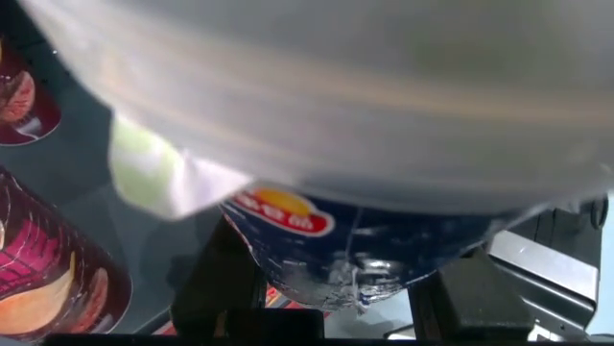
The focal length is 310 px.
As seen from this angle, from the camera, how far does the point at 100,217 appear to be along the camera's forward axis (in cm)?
25.6

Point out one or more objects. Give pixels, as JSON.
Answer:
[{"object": "lid", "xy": [335, 96]}, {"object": "blue can wall", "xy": [317, 239]}]
